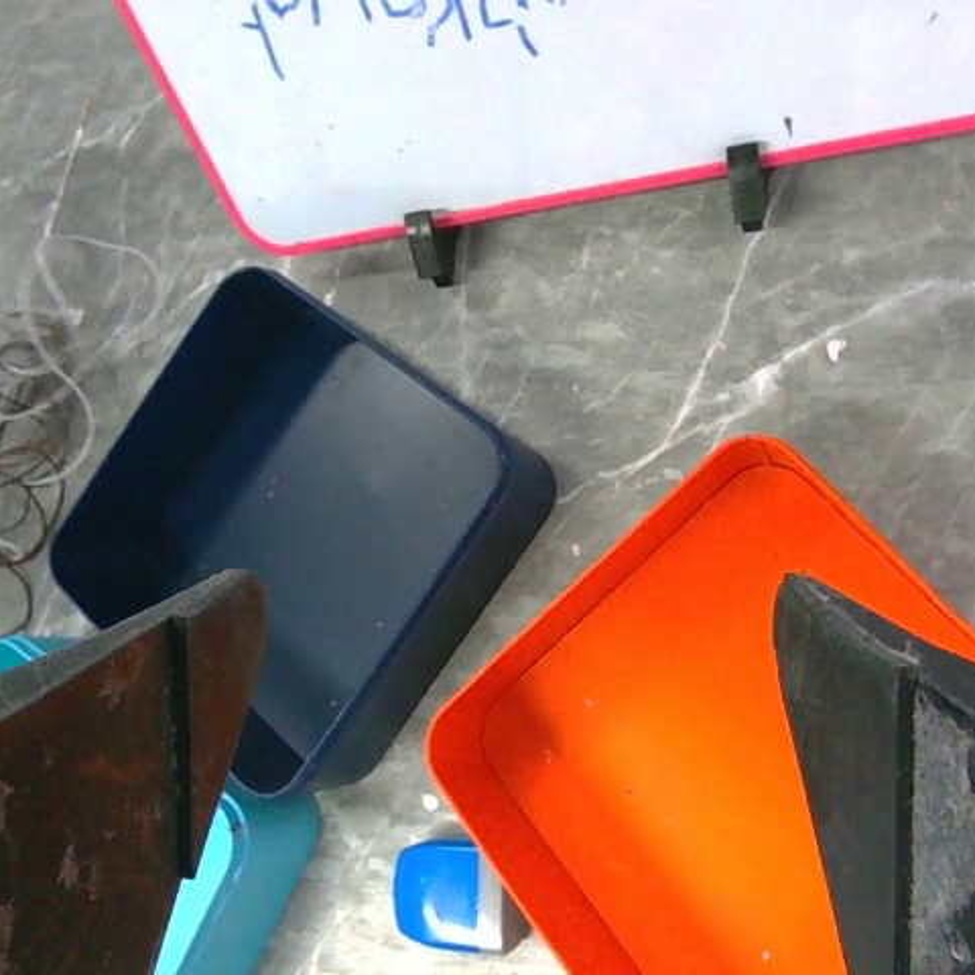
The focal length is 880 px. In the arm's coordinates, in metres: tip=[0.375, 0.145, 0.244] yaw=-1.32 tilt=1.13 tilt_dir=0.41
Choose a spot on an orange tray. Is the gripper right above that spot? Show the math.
Orange tray: pixel (608, 746)
Where the gripper would land: (726, 653)
Error right in the image ≈ -0.052 m
Error up in the image ≈ -0.038 m
Image right, in the arm's axes = (cos(yaw), sin(yaw)) = (cos(-1.32), sin(-1.32)) = (0.248, -0.969)
Image up, in the arm's axes = (-sin(yaw), cos(yaw)) = (0.969, 0.248)
Move = error right × image right + error up × image up = -0.052 × (0.248, -0.969) + (-0.038) × (0.969, 0.248) = (-0.050, 0.041) m
Goal = tip + move = (0.375, 0.145) + (-0.050, 0.041) = (0.325, 0.186) m
Distance to move = √((-0.050)² + 0.041²) = 0.065 m
Lined up (within 0.02 m)? 0.065 ≥ 0.02, so no
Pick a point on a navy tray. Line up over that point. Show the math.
Navy tray: pixel (303, 468)
Where the gripper would land: (726, 653)
Error right in the image ≈ -0.210 m
Error up in the image ≈ 0.096 m
Image right, in the arm's axes = (cos(yaw), sin(yaw)) = (cos(-1.32), sin(-1.32)) = (0.248, -0.969)
Image up, in the arm's axes = (-sin(yaw), cos(yaw)) = (0.969, 0.248)
Move = error right × image right + error up × image up = -0.210 × (0.248, -0.969) + 0.096 × (0.969, 0.248) = (0.041, 0.227) m
Goal = tip + move = (0.375, 0.145) + (0.041, 0.227) = (0.416, 0.372) m
Distance to move = √(0.041² + 0.227²) = 0.231 m
Lined up already (within 0.02 m)? 0.231 ≥ 0.02, so no
